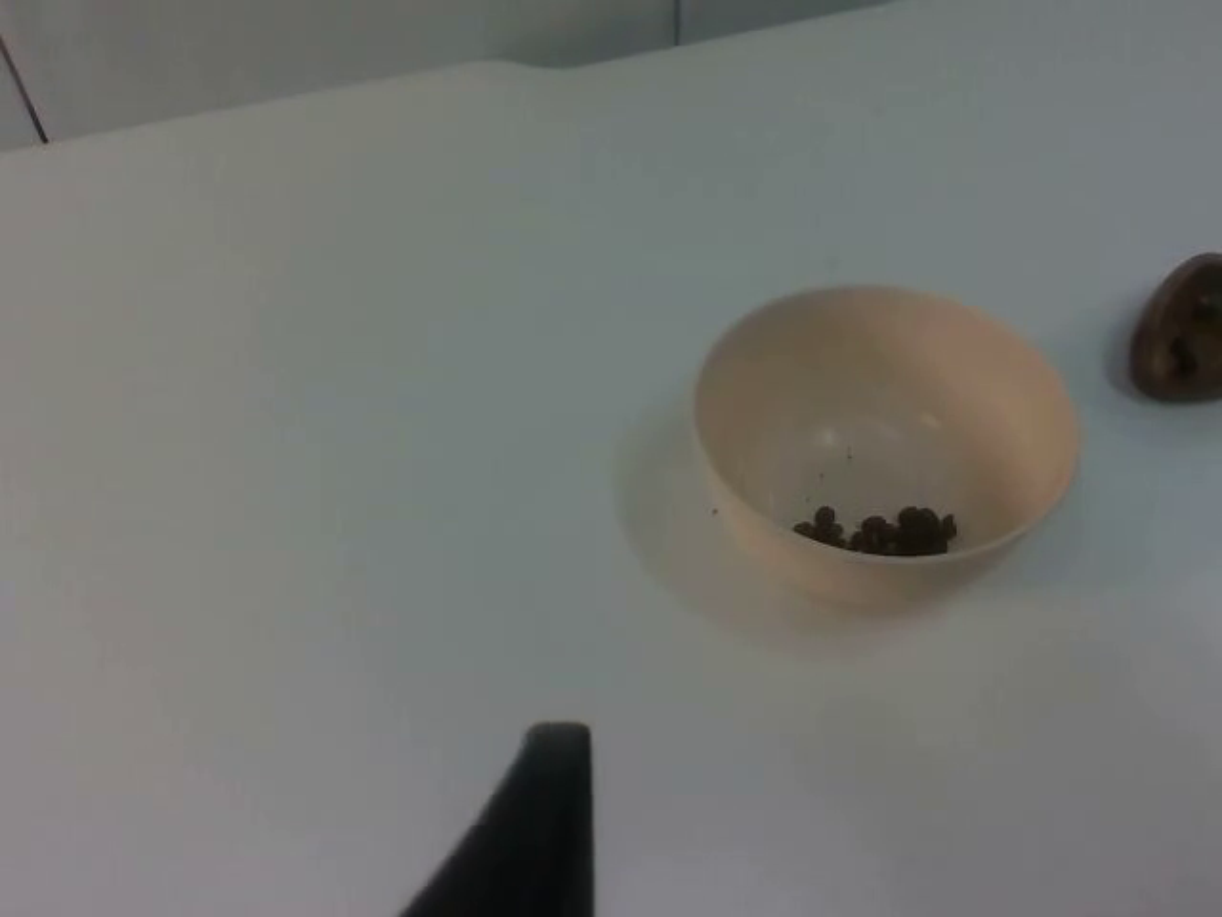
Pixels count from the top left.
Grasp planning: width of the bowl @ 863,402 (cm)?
14.1
